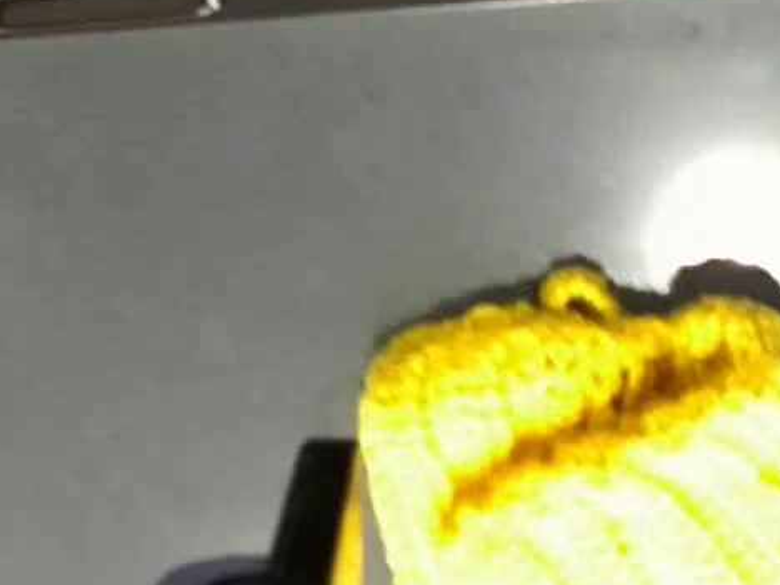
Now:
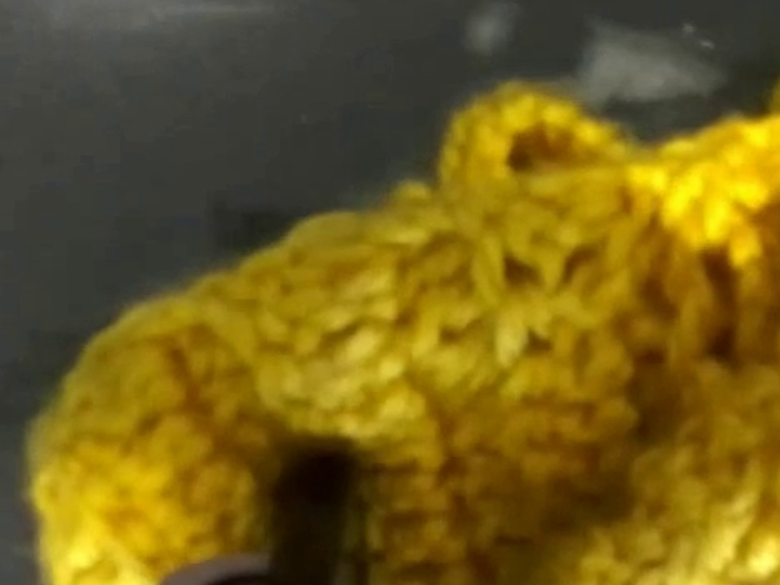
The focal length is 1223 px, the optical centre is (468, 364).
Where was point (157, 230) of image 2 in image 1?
[429, 256]
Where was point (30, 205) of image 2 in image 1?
[384, 231]
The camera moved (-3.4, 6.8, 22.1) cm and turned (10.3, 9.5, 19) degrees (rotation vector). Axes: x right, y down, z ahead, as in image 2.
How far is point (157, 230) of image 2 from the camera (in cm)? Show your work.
Same point in image 1: (429, 256)
Lens distortion: small
With the camera's turn undone = (429, 256) rotated by (-10.3, -9.5, -19) degrees = (229, 526)
Parallax in y = 526 − 230 = 296 px
Pixels from centre = 526 − 364 = 162 px
Depth = (focal length × move down − pixels from centre × move ahead) ÷ parallax = (1223 × 6.8 − 162 × 22.1) ÷ 296 = (8316.4 − 3580.2) ÷ 296 = 4736.2 ÷ 296 = 16.0 cm
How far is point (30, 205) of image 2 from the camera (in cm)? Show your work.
Same point in image 1: (384, 231)
Lens distortion: small
With the camera's turn undone = (384, 231) rotated by (-10.3, -9.5, -19) degrees = (176, 517)
Parallax in y = 517 − 205 = 312 px
Pixels from centre = 517 − 364 = 153 px
Depth = (focal length × move down − pixels from centre × move ahead) ÷ parallax = (1223 × 6.8 − 153 × 22.1) ÷ 312 = (8316.4 − 3381.3) ÷ 312 = 4935.1 ÷ 312 = 15.8 cm
